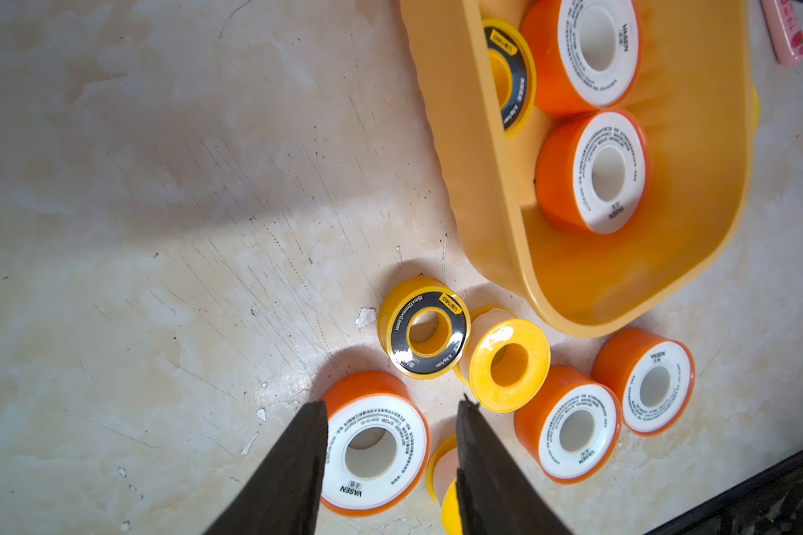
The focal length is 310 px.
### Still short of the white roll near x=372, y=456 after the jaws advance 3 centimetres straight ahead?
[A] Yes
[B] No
A

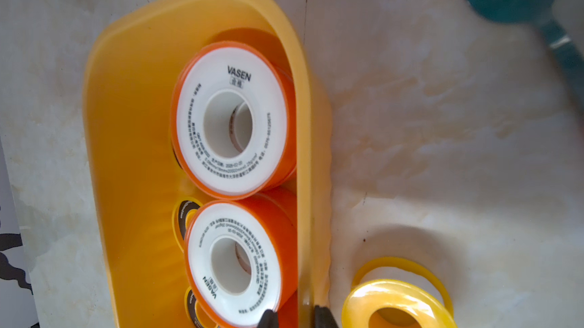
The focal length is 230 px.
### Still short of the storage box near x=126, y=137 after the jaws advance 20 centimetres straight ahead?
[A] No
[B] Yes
A

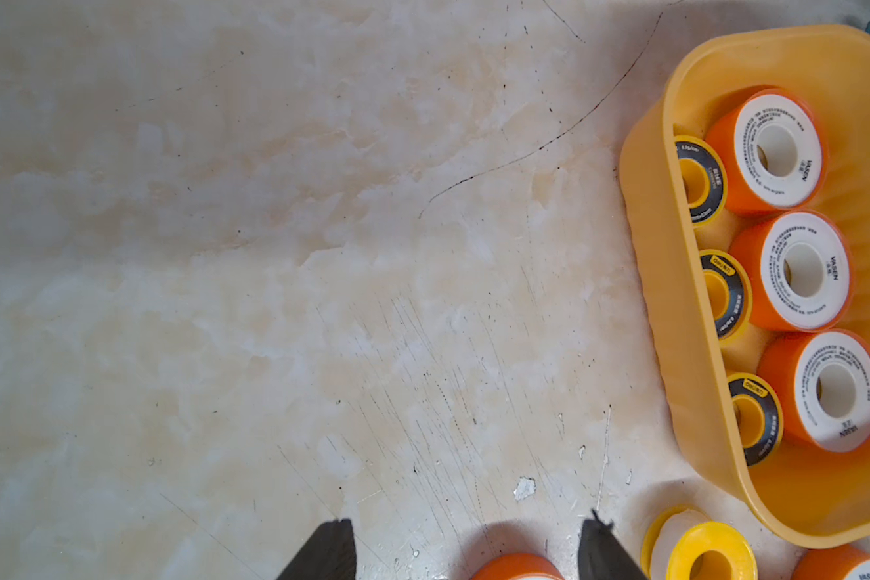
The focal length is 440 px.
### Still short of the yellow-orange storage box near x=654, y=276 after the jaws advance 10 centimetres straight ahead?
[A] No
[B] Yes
B

